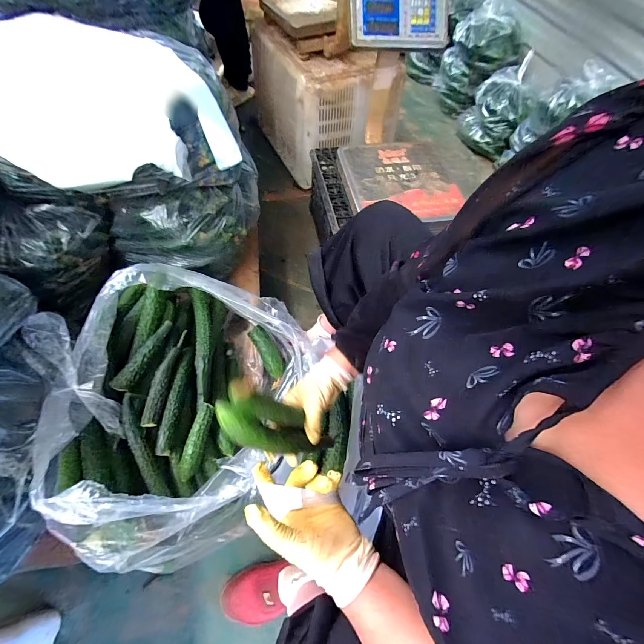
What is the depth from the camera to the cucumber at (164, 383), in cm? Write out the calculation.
Edges: (182, 332), (152, 427)
Actual size parallel to the image plane ≈ 19.4 cm
Apparent size = √((182 - 152)² + (427 - 332)²) = 100 px
Focal length ≈ 290 px
Distance from the camera = focal length × actual size / apparent size = 290 × 19.4 / 100 = 56.3 cm
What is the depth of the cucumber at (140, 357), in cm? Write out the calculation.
Edges: (173, 324), (111, 388)
Actual size parallel to the image plane ≈ 17.5 cm
Apparent size = √((173 - 111)² + (388 - 324)²) = 89 px
Distance from the camera = focal length × actual size / apparent size = 290 × 17.5 / 89 = 57.0 cm
